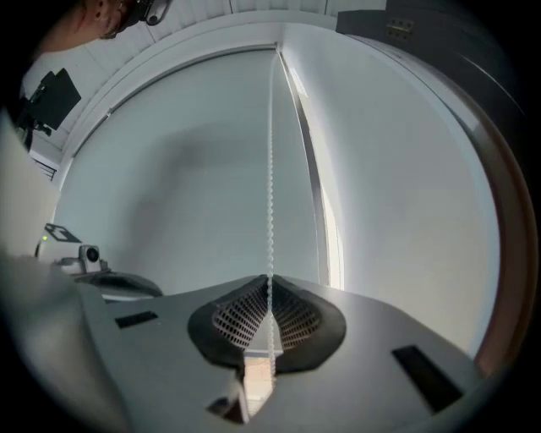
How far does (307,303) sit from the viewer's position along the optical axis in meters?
0.064

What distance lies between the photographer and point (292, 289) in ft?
0.261

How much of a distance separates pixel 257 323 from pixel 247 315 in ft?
0.073

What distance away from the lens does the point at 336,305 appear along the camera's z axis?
2.27 inches

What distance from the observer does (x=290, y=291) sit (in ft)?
0.256

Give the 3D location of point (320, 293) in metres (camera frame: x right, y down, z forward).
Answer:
(0.033, 0.052, 0.073)

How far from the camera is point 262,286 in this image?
92 mm

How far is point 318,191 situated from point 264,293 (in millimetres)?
249

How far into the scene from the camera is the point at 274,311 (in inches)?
3.74

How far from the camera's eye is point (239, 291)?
7.8cm

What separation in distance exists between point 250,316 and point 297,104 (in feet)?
1.779

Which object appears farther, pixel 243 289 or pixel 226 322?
pixel 243 289

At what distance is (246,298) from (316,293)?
1.82 inches

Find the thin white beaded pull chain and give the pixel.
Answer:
(270, 170)

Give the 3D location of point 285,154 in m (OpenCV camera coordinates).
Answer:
(0.040, -0.163, 0.327)

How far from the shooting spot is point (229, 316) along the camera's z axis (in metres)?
0.061
